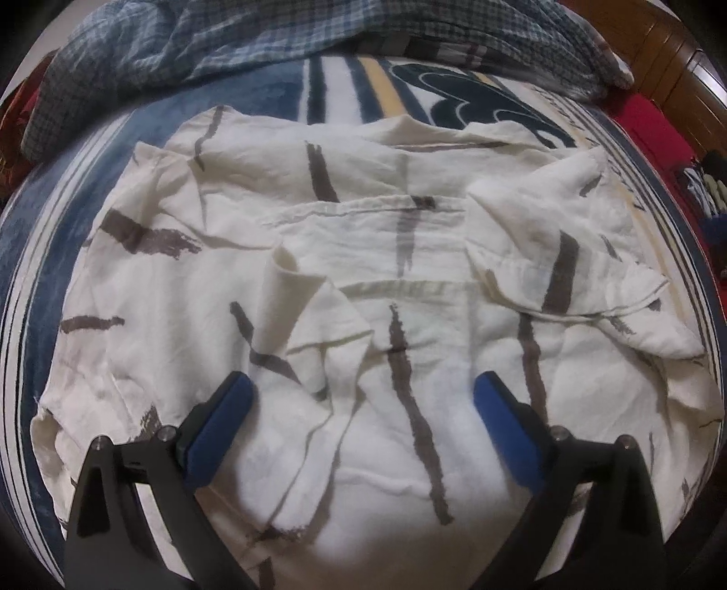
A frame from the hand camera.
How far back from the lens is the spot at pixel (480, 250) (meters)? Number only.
0.124
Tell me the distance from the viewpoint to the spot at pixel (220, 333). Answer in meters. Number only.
0.108
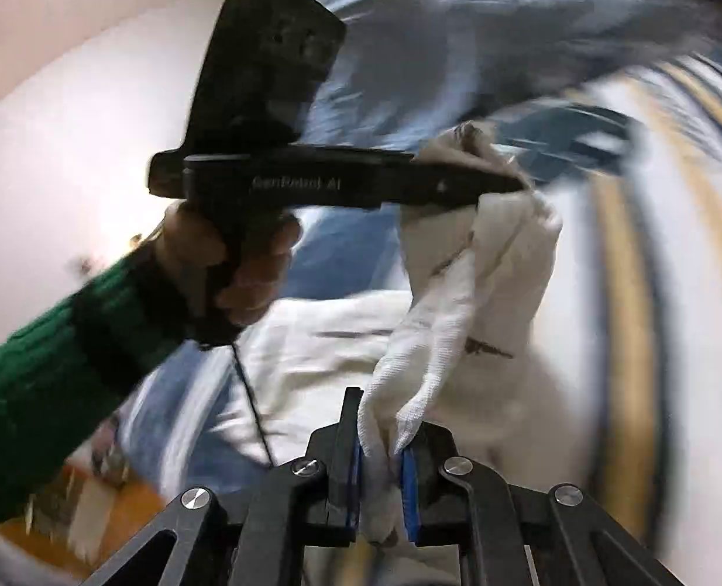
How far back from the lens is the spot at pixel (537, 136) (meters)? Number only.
0.409
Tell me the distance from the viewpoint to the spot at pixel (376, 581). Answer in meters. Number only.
0.190
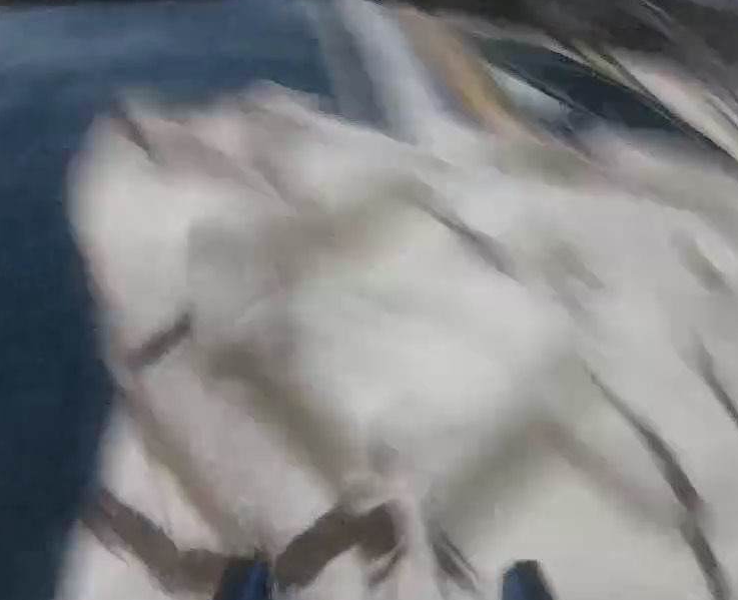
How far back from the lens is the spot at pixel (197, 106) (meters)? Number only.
0.278
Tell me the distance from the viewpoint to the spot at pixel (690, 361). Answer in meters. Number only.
0.210
